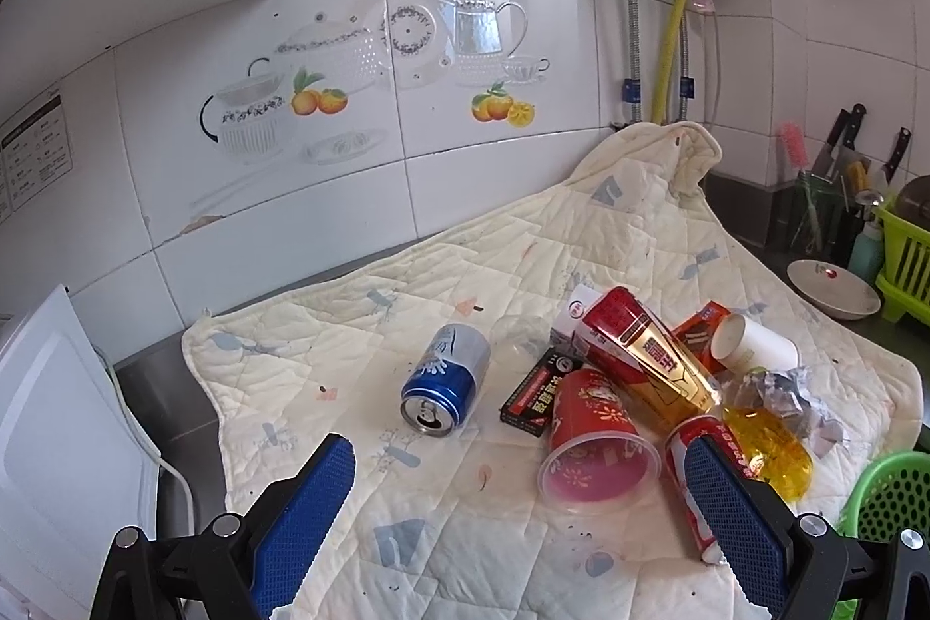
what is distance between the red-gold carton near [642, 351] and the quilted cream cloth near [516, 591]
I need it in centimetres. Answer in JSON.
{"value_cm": 21.6}
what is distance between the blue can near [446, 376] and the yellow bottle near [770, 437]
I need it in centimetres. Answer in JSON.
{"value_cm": 29.8}
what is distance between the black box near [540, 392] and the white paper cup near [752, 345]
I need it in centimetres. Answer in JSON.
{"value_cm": 21.4}
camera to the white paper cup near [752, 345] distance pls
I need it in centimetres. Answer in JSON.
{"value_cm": 34.8}
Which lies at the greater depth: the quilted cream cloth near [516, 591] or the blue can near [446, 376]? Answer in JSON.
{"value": "blue can"}
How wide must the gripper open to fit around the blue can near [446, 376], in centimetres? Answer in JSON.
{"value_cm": 6.4}
